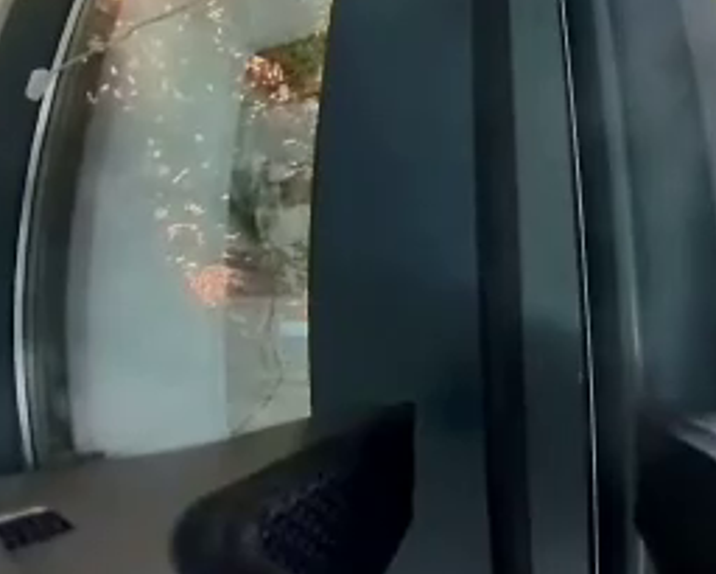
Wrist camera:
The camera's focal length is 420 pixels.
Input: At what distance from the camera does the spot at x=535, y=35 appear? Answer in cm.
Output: That's 9.7 cm.
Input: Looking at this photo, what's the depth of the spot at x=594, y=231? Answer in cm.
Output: Around 9.3 cm.
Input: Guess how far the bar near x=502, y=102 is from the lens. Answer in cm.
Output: 10.8 cm.
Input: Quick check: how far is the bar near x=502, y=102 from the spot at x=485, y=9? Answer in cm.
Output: The distance is about 3.5 cm.
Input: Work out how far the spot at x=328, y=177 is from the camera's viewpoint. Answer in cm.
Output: Close to 14.8 cm.
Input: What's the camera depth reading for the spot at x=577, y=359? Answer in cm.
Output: Around 9.6 cm.
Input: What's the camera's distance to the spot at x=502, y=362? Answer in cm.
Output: Roughly 11.0 cm from the viewpoint.
